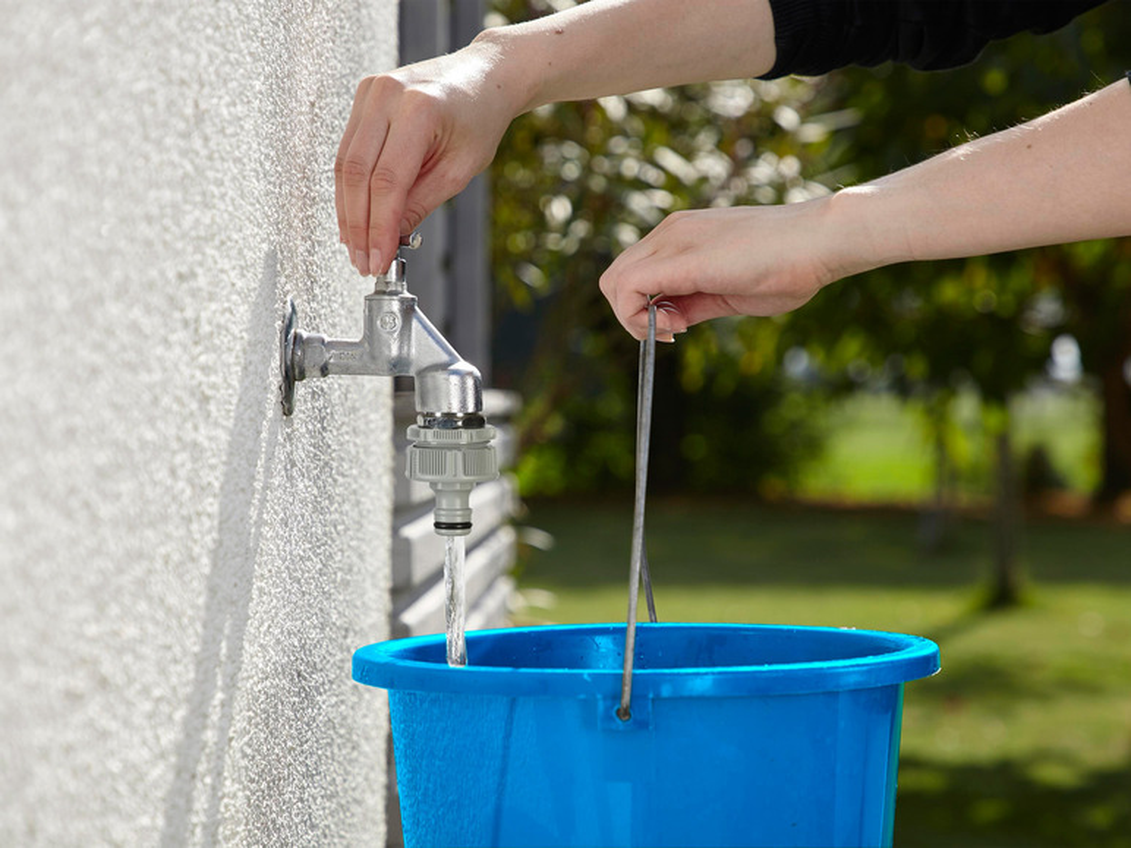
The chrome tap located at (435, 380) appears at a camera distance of 1.06 m.
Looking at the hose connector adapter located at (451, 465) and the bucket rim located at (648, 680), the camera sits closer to the bucket rim.
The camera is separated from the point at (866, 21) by 1.28 m.
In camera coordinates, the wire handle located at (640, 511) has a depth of 0.94 m.
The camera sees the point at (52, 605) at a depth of 0.78 m.
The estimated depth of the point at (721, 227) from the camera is 0.99 m.
